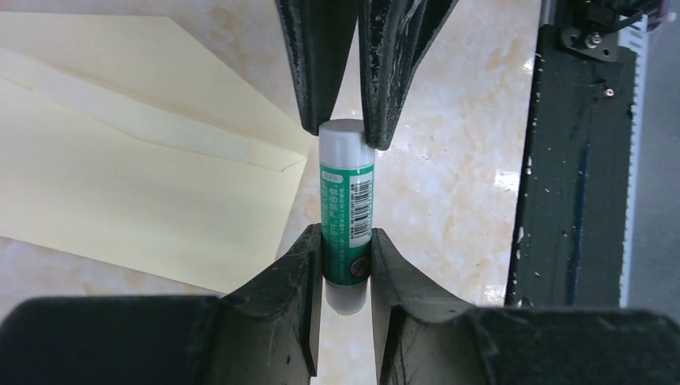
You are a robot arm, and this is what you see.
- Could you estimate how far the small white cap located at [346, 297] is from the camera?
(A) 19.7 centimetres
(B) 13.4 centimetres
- B
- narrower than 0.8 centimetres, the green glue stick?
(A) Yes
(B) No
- B
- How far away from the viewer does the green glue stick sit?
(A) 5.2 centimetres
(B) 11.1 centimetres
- B
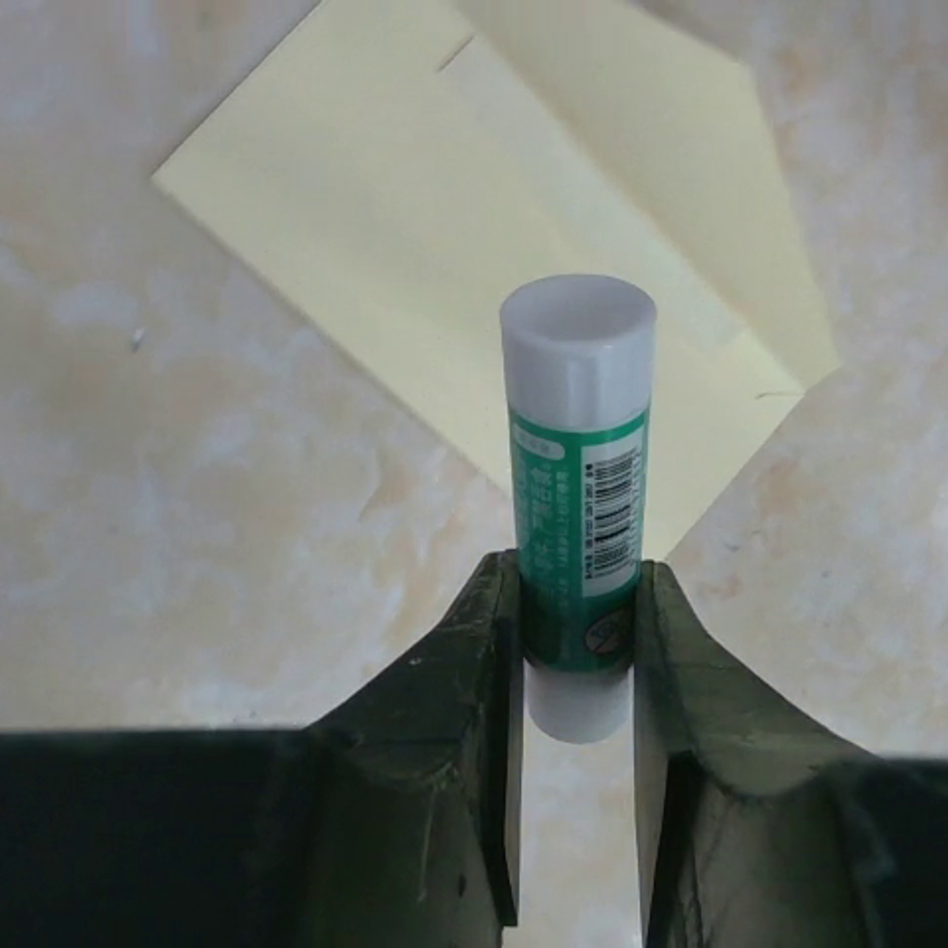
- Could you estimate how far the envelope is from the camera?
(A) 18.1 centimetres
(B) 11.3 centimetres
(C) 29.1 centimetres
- C
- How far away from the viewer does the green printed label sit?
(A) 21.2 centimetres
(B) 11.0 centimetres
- B
